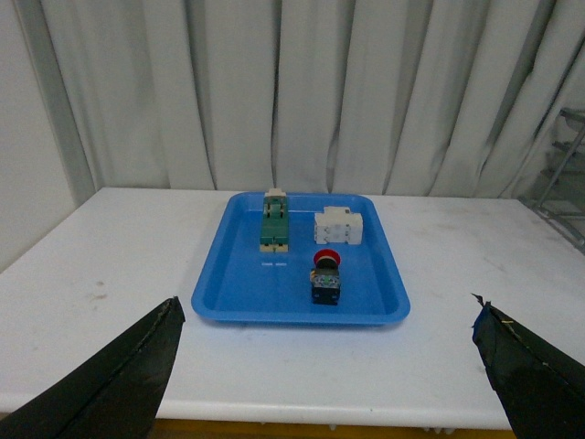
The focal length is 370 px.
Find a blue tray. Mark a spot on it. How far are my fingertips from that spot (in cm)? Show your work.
Where the fingertips would meet: pixel (324, 301), depth ~ 10.2 cm
Blue tray: pixel (247, 283), depth ~ 50.8 cm
Forward = object depth - fingertip depth = 50.8 - 10.2 = 40.6 cm
Right of the fingertips ~ -7.1 cm
Down from the fingertips ~ 6.1 cm
Distance = sqrt(forward**2 + right**2 + down**2) = sqrt(40.6**2 + (-7.1)**2 + 6.1**2) = 41.7 cm
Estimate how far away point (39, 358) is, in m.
0.40
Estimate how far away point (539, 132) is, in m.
0.67
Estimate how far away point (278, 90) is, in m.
0.64
